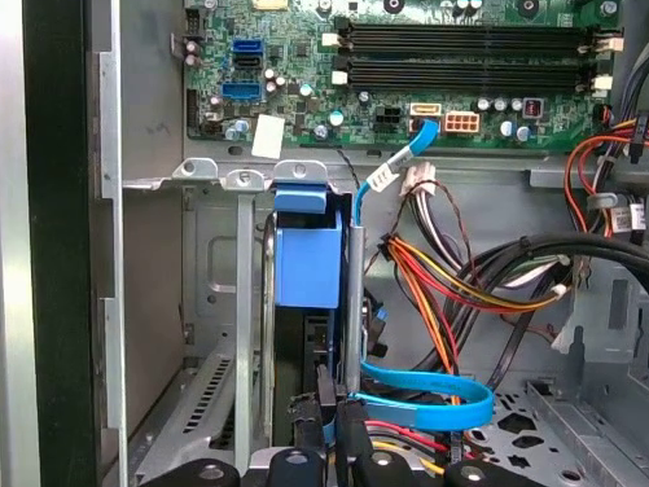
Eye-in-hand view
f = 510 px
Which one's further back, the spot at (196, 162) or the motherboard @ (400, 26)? motherboard @ (400, 26)
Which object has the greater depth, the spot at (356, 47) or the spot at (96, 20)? spot at (356, 47)
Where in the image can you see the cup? Not in the image.
